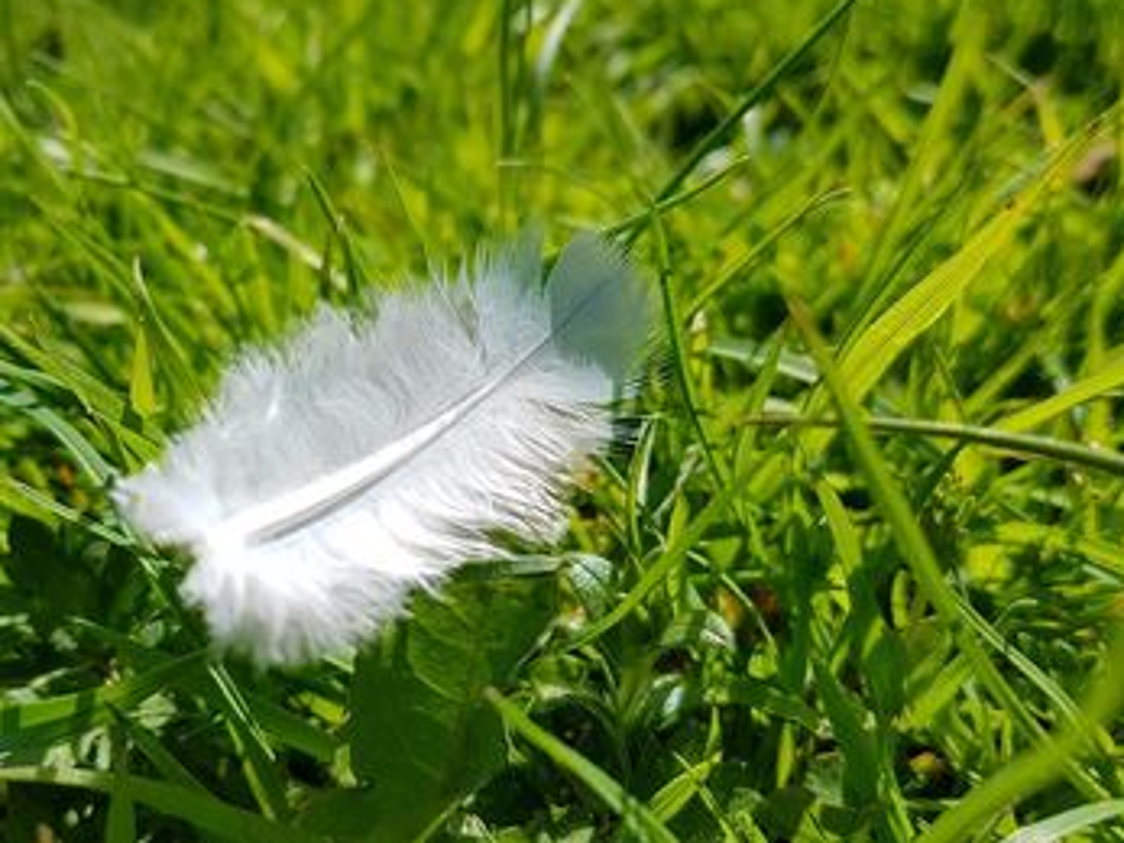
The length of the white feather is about 5.4 centimeters.
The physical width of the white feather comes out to 2.8 centimeters.
